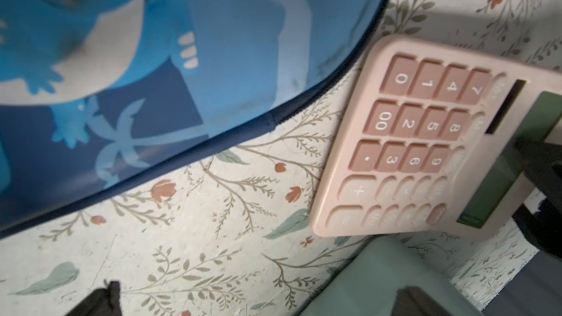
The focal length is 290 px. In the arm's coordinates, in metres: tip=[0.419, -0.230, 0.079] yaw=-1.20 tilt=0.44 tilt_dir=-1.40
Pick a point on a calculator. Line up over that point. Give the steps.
Calculator: at (445, 143)
Going straight down, the gripper lands at: (199, 182)
Offset right in the picture ≈ 0.134 m
Offset up in the picture ≈ 0.004 m
Picture right, in the arm's axes = (cos(yaw), sin(yaw)) = (cos(-1.20), sin(-1.20)) = (0.362, -0.932)
Picture up, in the arm's axes = (-sin(yaw), cos(yaw)) = (0.932, 0.362)
Move = offset right × picture right + offset up × picture up = 0.134 × (0.362, -0.932) + 0.004 × (0.932, 0.362) = (0.052, -0.123) m
Target = tip + move = (0.419, -0.230) + (0.052, -0.123) = (0.471, -0.353) m
Distance to move = √(0.052² + (-0.123)²) = 0.134 m
Lined up before moving (within 0.02 m)? 0.134 ≥ 0.02, so no
